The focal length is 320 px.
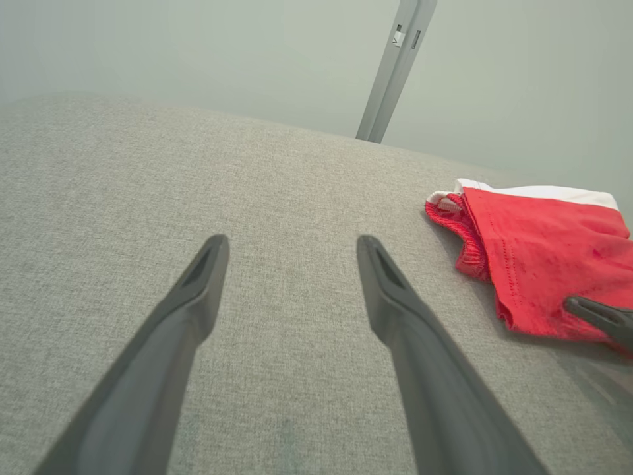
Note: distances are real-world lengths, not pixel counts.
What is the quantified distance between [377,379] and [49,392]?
0.555 ft

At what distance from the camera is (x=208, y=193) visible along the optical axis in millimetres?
267

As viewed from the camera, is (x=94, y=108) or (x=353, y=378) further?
(x=94, y=108)

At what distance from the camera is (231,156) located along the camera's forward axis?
1.062ft

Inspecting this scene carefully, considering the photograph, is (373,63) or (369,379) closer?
(369,379)

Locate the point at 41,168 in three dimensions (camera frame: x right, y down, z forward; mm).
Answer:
(-233, -58, 243)

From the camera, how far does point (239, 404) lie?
0.529 feet

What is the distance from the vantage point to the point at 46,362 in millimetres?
146

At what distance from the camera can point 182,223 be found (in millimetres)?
233

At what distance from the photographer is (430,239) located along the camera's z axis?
0.294m

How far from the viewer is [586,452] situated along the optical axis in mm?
195

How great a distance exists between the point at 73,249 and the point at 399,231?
252 millimetres

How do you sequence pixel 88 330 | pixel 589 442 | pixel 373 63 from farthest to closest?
pixel 373 63, pixel 589 442, pixel 88 330

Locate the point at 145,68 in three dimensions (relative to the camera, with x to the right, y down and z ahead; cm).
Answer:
(-38.2, -37.9, 66.4)

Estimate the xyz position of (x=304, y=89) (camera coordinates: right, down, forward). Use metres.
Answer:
(-0.027, -0.333, 0.709)

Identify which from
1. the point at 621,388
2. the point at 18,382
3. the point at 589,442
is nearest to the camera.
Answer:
the point at 18,382

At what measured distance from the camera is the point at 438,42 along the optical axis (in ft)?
2.213

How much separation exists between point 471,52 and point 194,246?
0.740 m

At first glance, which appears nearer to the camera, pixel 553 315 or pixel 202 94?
pixel 553 315

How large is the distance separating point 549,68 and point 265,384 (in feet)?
2.884

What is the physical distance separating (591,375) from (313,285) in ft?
0.650

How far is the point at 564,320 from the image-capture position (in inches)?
9.17

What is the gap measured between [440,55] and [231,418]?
0.779 metres
